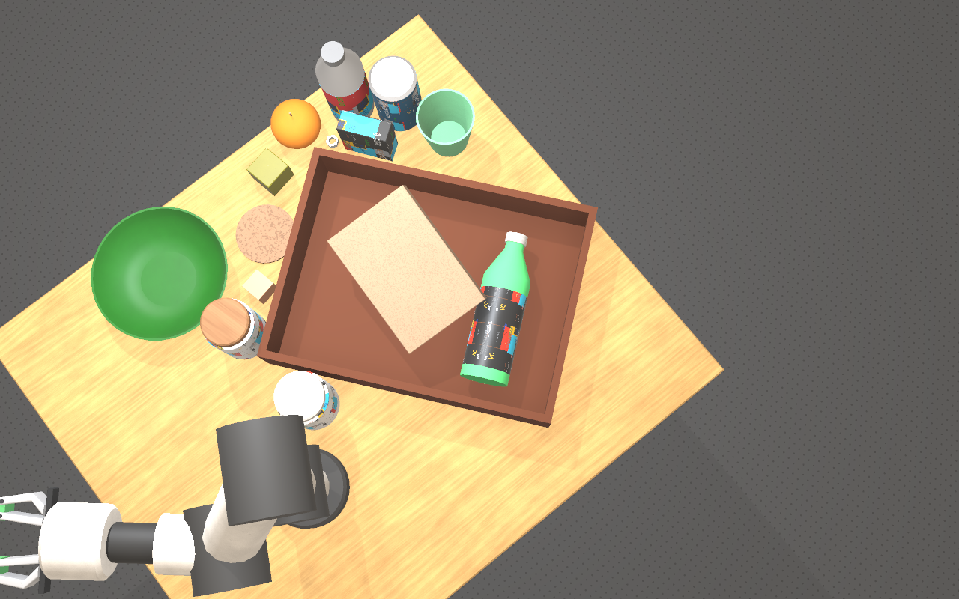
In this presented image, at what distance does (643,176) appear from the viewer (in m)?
2.225

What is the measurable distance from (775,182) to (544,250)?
0.925 m

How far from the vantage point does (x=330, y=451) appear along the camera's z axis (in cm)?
143.8

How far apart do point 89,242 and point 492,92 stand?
0.922 metres

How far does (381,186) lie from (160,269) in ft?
1.104

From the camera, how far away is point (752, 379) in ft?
7.003

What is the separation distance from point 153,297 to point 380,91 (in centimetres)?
43.7

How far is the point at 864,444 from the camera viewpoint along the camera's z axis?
2103 mm

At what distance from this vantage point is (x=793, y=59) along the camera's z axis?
7.442ft

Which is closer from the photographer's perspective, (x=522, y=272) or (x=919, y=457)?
(x=522, y=272)

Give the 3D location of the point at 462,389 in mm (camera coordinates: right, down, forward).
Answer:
(-23, 125, 1447)

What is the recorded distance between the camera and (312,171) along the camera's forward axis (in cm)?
143.9

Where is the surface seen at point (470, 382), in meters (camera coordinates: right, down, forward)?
(-0.013, 0.115, 1.449)

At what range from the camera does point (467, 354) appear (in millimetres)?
1407

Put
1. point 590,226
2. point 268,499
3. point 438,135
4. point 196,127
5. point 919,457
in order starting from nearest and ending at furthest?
point 268,499 < point 590,226 < point 438,135 < point 919,457 < point 196,127

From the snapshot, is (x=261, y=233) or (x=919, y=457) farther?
(x=919, y=457)

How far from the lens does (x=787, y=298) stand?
216.6 cm
